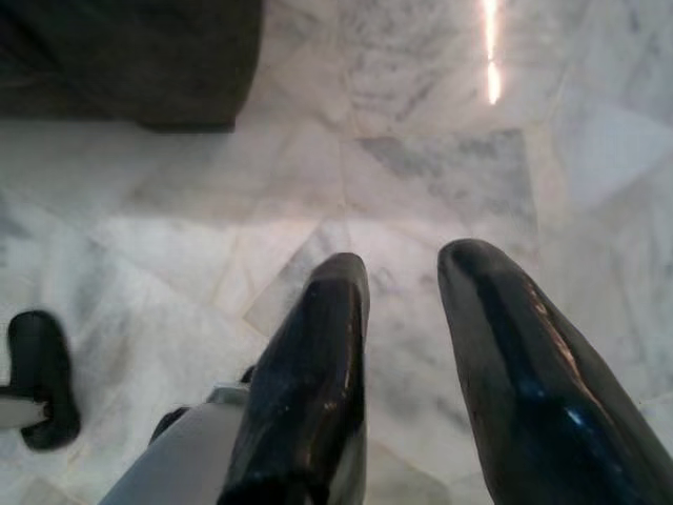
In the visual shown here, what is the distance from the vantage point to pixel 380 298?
66.7 centimetres

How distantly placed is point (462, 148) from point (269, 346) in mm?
708

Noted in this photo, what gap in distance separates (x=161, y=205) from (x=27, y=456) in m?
0.39

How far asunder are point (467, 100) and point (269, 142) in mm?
346

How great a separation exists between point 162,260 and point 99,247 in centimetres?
9.2

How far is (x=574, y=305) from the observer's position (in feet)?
2.32

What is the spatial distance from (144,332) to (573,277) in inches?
27.23

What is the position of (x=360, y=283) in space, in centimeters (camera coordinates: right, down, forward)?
(0.5, 0.7, 8.7)

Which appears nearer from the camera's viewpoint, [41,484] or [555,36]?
[41,484]

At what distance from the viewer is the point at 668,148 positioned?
809 millimetres

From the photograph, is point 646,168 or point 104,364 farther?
point 646,168

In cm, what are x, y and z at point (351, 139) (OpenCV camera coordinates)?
(2.5, -17.4, 69.0)

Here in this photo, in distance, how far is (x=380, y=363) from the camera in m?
0.65

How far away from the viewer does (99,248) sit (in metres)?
0.62

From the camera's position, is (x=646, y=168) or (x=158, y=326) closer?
(x=158, y=326)

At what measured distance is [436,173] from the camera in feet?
2.31

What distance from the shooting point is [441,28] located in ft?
2.42

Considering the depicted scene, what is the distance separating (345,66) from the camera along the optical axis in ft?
2.31

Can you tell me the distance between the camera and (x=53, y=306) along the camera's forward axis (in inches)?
23.79

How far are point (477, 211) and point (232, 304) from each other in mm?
422

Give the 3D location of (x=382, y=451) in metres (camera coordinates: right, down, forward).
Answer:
(0.069, 0.309, 0.640)
